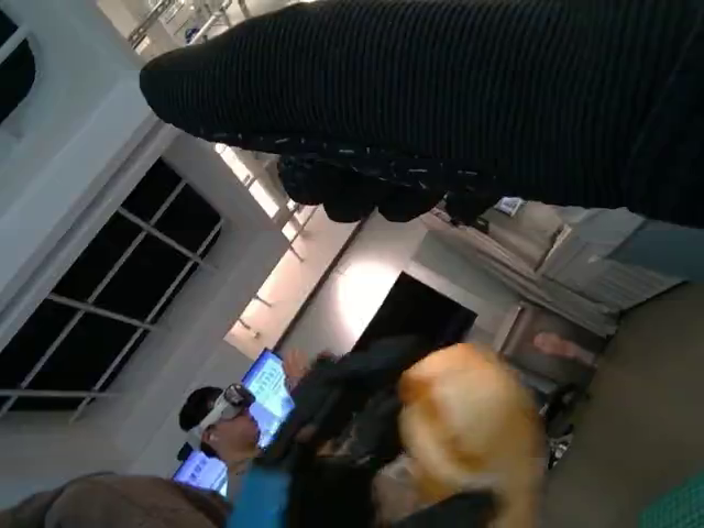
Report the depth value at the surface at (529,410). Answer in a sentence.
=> It's 16.8 cm away.
